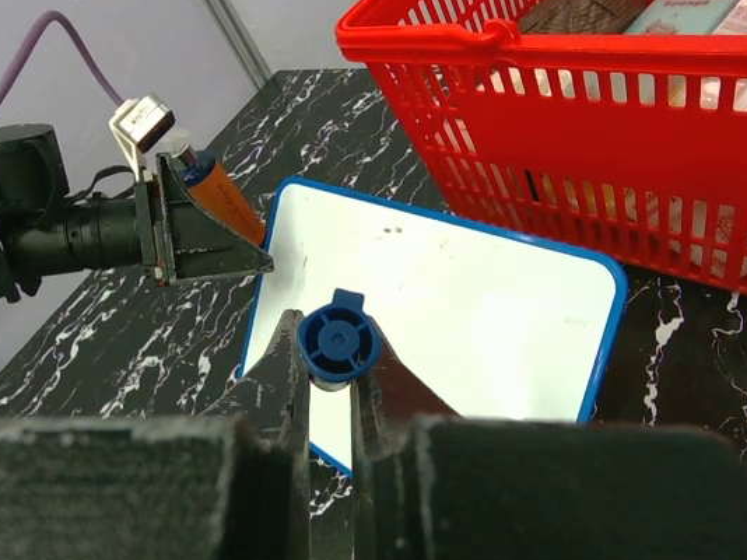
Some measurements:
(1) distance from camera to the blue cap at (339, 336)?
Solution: 0.098 m
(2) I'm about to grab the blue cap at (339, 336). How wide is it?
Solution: 0.014 m
